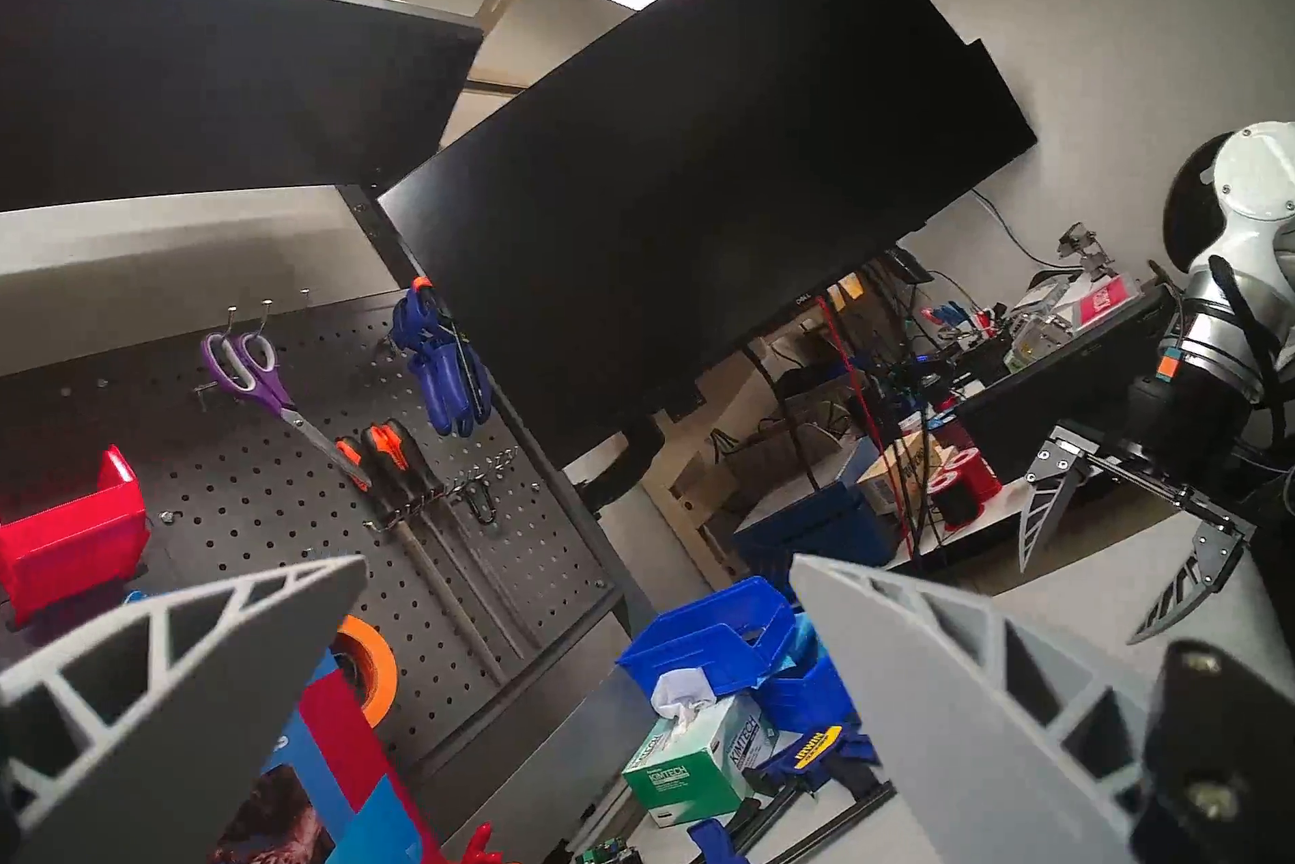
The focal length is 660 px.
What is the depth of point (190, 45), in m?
0.58
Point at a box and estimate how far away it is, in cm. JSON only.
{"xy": [683, 777], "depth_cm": 64.6}
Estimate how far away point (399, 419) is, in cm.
81.0
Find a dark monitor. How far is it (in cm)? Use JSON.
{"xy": [792, 109], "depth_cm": 65.7}
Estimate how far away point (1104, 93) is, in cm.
173.0
